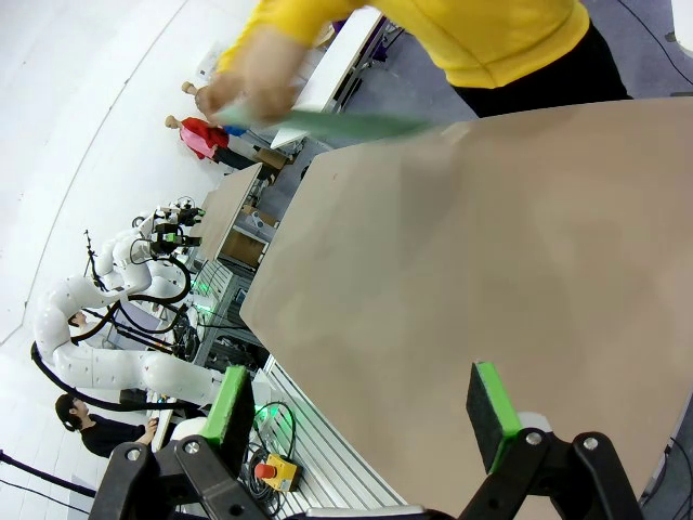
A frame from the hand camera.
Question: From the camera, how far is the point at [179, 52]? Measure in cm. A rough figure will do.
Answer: The estimated depth of the point at [179, 52] from the camera is 388 cm.

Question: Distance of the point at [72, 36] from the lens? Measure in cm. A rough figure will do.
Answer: From where the picture was taken, the point at [72, 36] is about 314 cm away.

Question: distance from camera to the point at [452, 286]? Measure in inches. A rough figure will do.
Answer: In this image, the depth of the point at [452, 286] is roughly 22 in.

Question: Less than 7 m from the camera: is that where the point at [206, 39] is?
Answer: Yes

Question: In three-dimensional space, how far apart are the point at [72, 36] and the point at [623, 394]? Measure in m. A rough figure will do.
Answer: Between the point at [72, 36] and the point at [623, 394], the distance is 5.25 m.

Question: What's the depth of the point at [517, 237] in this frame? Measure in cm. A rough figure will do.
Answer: The point at [517, 237] lies at roughly 49 cm from the camera.

